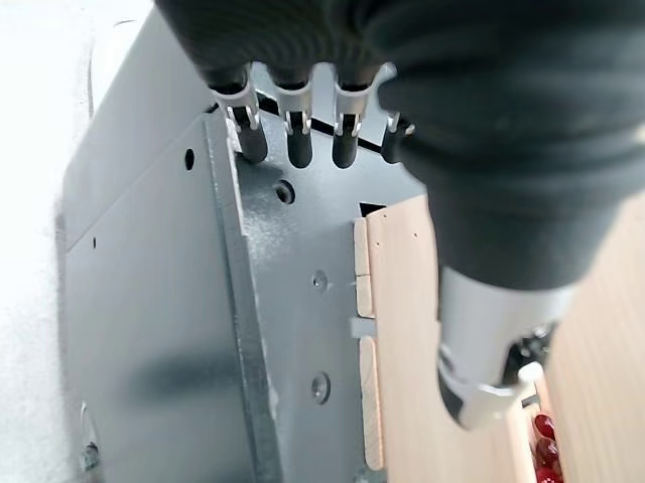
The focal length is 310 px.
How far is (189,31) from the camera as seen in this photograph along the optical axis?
71 millimetres

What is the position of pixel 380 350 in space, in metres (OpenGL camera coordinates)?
(0.031, -0.055, -0.187)

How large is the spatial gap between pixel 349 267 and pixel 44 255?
44.9 cm

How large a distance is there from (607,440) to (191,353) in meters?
0.20

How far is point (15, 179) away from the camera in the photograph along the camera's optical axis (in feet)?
1.37

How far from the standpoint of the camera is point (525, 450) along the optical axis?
135 millimetres

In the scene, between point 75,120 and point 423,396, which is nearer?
point 423,396

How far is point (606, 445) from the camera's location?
0.379 feet

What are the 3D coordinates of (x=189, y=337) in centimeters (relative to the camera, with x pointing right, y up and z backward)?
(-8.1, -4.7, -18.7)

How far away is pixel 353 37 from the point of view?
0.06 metres

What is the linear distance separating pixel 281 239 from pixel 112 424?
0.26 metres

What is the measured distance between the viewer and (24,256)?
413mm

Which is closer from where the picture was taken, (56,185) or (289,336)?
(289,336)

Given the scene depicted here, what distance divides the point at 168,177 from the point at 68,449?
43.4cm

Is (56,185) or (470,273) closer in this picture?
(470,273)

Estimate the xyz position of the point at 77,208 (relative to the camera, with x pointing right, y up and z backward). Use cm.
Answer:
(-27.7, 5.4, -35.1)

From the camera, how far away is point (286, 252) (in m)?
0.17

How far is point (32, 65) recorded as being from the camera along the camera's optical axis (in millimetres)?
440

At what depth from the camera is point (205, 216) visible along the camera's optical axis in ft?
0.57

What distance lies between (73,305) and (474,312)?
447 mm

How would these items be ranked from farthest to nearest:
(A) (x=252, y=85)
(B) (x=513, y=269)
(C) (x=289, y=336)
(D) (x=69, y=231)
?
1. (D) (x=69, y=231)
2. (C) (x=289, y=336)
3. (A) (x=252, y=85)
4. (B) (x=513, y=269)

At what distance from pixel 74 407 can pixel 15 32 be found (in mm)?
526

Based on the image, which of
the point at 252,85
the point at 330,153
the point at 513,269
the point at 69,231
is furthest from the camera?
the point at 69,231
